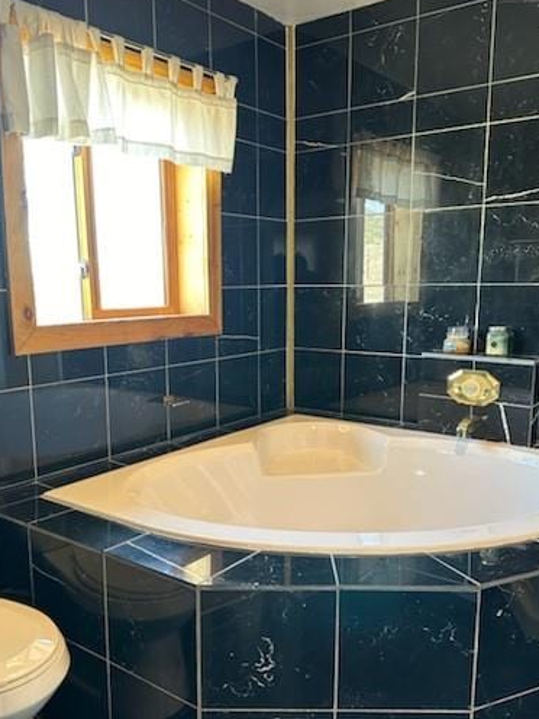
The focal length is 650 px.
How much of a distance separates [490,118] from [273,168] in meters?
0.94

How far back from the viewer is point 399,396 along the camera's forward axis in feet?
9.66

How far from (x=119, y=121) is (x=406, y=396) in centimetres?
164

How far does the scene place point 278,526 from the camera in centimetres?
251

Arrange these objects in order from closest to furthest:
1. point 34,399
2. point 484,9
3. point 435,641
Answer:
1. point 435,641
2. point 34,399
3. point 484,9

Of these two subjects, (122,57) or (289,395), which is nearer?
(122,57)

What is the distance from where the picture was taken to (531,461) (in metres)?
2.40

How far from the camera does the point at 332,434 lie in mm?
2852

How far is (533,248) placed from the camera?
8.46 ft

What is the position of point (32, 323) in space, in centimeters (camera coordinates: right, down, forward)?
(-75, -11, 206)

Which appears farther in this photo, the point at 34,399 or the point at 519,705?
the point at 34,399

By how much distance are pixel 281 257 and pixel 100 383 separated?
1.21 meters

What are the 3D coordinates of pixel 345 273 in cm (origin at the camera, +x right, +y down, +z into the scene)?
(35, -40, 304)

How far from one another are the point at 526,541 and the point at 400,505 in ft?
3.10

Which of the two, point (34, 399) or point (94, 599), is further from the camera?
point (34, 399)

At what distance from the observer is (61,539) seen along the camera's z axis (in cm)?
170

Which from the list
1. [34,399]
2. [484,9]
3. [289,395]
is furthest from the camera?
[289,395]

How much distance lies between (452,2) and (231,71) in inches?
35.7

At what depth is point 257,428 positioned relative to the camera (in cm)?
282

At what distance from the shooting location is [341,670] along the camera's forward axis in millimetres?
1467

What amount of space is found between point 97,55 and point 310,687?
1.94 metres

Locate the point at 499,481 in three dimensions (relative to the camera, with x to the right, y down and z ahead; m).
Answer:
(0.86, 0.46, 2.44)

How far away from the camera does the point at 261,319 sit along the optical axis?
3.03m
